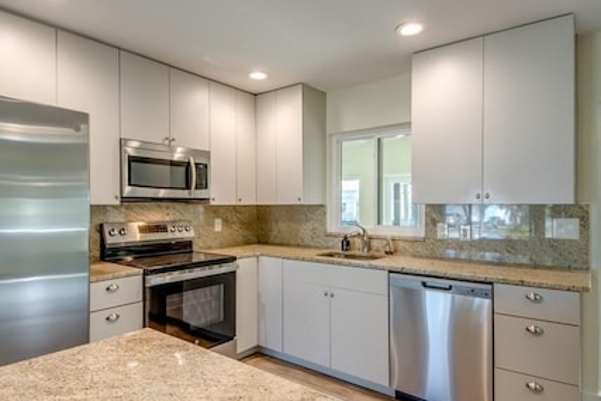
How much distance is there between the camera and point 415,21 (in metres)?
2.27

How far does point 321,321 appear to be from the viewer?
9.64 ft

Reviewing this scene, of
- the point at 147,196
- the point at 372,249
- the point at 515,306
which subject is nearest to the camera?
the point at 515,306

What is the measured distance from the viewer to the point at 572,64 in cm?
219

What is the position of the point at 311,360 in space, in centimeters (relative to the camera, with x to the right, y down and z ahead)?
(9, 127, 300)

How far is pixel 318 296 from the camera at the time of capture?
9.67 ft

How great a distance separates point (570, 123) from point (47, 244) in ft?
9.58

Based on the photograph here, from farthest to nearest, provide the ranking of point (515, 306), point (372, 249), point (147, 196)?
point (372, 249), point (147, 196), point (515, 306)

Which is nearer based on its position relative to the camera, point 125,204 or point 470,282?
point 470,282

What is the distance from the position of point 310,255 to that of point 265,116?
142cm

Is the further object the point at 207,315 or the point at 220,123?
the point at 220,123

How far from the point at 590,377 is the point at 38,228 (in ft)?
11.0

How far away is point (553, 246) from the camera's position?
100 inches

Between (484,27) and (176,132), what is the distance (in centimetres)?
226

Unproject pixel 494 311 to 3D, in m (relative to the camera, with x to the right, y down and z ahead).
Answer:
(1.11, 0.64, 2.19)

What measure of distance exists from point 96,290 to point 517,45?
2.90m

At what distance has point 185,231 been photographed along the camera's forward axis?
10.9 ft

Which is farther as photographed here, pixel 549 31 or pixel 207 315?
pixel 207 315

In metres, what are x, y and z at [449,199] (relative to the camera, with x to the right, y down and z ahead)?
(1.01, -0.01, 2.60)

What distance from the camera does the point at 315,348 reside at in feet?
9.75

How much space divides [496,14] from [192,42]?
1871mm

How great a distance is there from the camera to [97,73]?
2.46m

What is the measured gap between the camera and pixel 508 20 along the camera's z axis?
227cm
